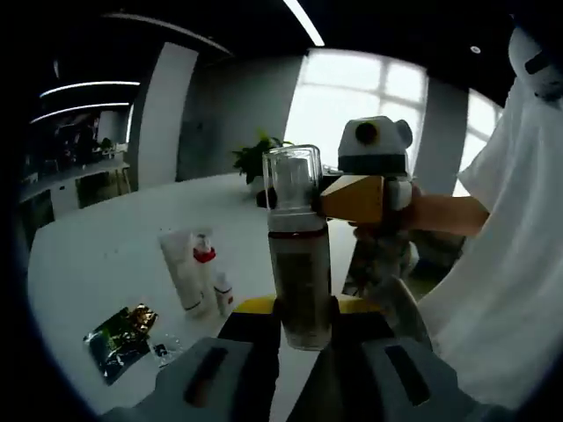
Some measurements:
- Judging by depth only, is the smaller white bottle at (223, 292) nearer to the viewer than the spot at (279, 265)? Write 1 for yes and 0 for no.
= 0
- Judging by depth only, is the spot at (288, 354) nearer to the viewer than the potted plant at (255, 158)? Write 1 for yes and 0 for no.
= 1
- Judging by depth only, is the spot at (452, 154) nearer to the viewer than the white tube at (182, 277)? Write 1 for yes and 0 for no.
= 0
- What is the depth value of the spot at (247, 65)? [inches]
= 83.7
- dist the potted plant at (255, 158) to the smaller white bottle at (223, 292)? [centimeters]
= 83.4
